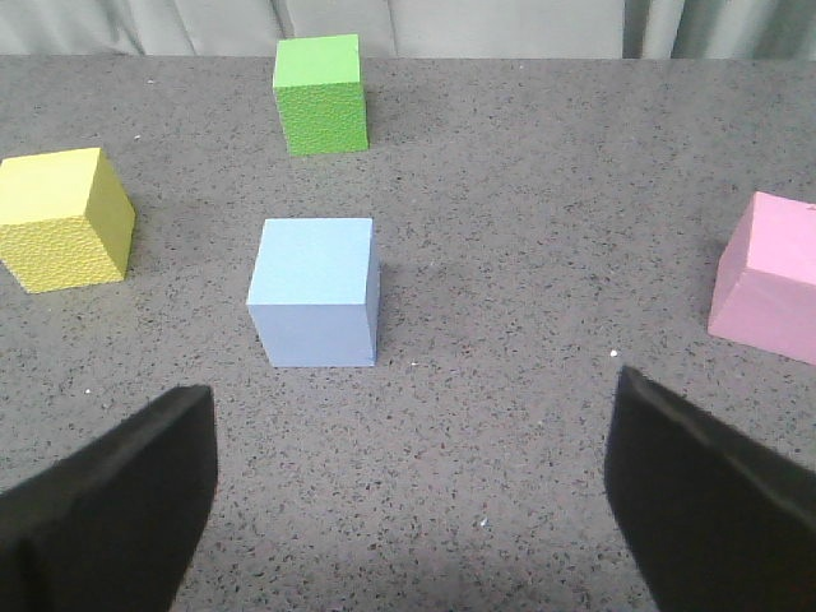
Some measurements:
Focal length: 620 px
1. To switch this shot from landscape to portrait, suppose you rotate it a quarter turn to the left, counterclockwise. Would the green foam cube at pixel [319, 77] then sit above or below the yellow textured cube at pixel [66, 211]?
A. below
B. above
B. above
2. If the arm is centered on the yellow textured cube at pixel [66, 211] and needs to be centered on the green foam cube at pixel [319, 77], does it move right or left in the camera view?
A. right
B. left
A. right
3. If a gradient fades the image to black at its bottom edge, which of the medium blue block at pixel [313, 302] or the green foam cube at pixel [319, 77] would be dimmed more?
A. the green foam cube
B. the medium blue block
B. the medium blue block
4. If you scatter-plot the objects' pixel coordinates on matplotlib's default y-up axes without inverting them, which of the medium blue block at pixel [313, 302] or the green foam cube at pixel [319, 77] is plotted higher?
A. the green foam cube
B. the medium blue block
B. the medium blue block
